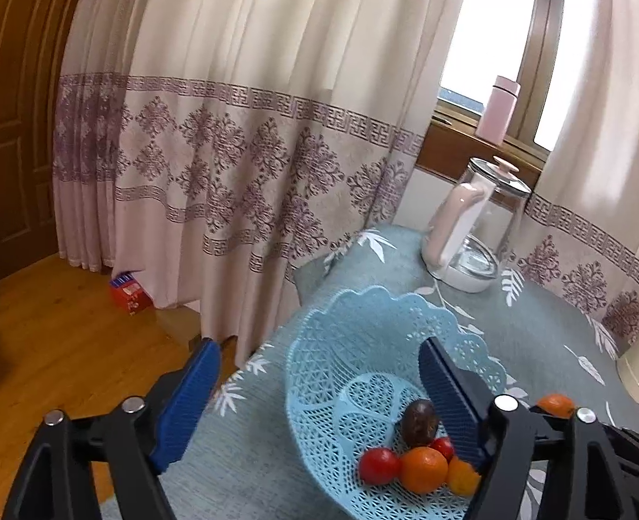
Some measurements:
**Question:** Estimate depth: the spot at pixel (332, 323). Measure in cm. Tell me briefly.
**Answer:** Its depth is about 24.4 centimetres.

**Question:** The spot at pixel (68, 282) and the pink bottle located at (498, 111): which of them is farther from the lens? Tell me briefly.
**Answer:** Probably the spot at pixel (68, 282).

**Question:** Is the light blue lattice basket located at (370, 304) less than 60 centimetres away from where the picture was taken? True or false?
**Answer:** True

